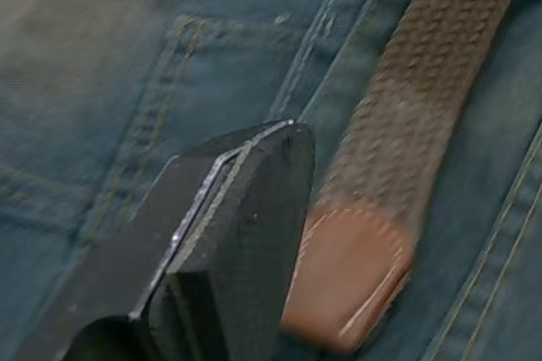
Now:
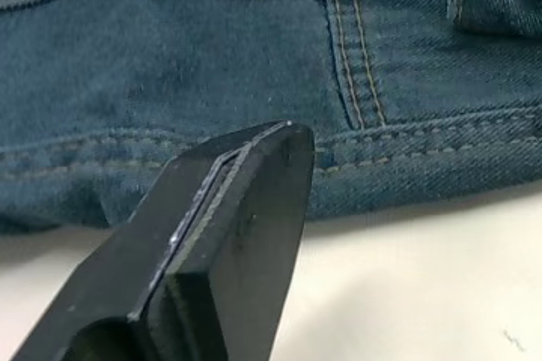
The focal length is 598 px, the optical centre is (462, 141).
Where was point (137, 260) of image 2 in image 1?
on the gripper
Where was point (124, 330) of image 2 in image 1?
on the gripper
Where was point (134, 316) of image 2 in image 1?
on the gripper
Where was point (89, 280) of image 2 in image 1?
on the gripper
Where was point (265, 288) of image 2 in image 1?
on the gripper
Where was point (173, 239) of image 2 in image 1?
on the gripper
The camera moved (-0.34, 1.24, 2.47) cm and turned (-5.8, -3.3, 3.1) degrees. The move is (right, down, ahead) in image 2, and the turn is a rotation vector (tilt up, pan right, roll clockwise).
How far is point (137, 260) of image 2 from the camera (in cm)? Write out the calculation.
Same point in image 1: it moves with the camera, so can't triangulate
Estimated depth ~ 5.9 cm
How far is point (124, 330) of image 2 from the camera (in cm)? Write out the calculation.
Same point in image 1: it moves with the camera, so can't triangulate
Estimated depth ~ 5.4 cm
